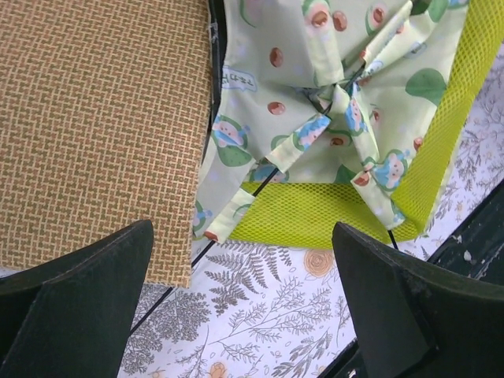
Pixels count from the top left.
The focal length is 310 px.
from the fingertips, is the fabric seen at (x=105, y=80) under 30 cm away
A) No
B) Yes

B

